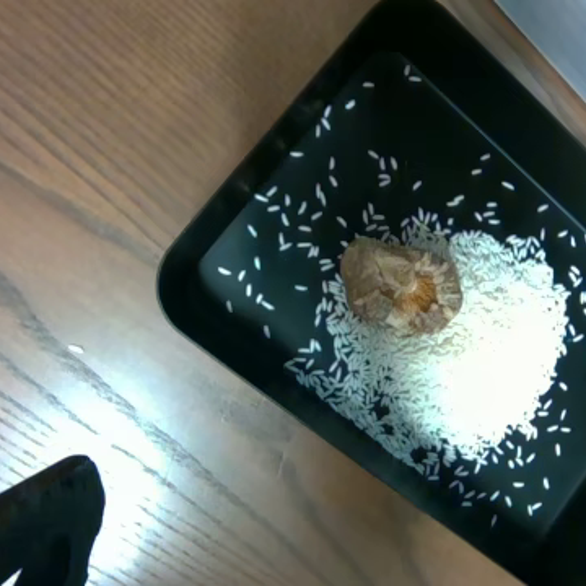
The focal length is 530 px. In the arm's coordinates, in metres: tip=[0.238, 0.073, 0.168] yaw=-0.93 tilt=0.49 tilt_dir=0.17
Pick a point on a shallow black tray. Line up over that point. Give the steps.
Shallow black tray: at (448, 116)
Where the gripper would land: (267, 353)
Offset right in the image: about 0.094 m
Offset up in the image: about 0.124 m
Image right, in the arm's axes = (cos(yaw), sin(yaw)) = (cos(-0.93), sin(-0.93)) = (0.598, -0.802)
Image up, in the arm's axes = (-sin(yaw), cos(yaw)) = (0.802, 0.598)
Move = offset right * image right + offset up * image up = 0.094 * (0.598, -0.802) + 0.124 * (0.802, 0.598) = (0.156, -0.001) m
New position = tip + move = (0.238, 0.073) + (0.156, -0.001) = (0.394, 0.072) m
Length of the move = sqrt(0.156^2 + (-0.001)^2) = 0.156 m
Lined up before moving (within 0.02 m)? 0.156 >= 0.02, so no
